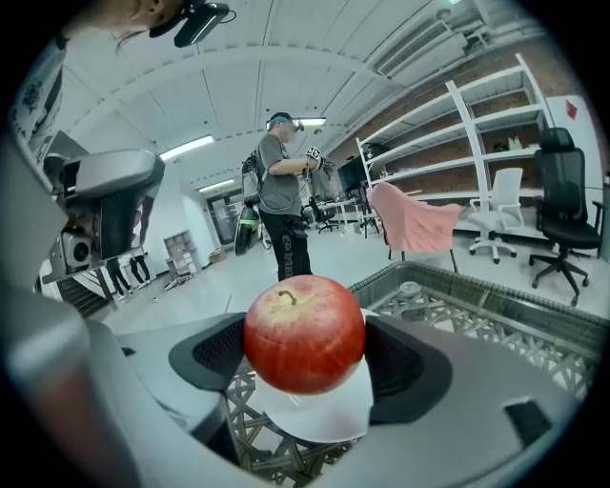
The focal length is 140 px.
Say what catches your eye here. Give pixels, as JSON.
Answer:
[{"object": "plate", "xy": [330, 416]}, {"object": "apple", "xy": [305, 333]}]

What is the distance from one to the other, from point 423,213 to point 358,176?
9.168 ft

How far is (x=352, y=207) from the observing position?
13.823 feet

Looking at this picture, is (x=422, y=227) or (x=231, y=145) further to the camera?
(x=231, y=145)

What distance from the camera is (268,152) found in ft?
2.73

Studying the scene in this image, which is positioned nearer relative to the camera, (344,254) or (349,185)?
(344,254)

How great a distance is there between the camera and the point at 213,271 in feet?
10.78

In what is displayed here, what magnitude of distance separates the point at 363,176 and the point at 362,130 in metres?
1.20

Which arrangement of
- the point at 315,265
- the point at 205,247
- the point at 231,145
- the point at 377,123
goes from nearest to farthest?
the point at 315,265 → the point at 377,123 → the point at 231,145 → the point at 205,247

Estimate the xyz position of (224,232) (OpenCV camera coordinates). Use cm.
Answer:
(-320.8, -46.4, 535.2)

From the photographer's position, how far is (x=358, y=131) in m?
2.93

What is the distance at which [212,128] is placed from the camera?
6.370 feet

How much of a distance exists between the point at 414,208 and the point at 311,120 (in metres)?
2.52

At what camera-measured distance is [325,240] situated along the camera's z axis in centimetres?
305.7

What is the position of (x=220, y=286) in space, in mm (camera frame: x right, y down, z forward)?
(-1398, 718, 2161)

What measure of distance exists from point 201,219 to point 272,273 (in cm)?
418.5

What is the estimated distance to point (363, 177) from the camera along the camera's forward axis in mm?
3113

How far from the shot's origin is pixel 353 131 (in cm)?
302.9
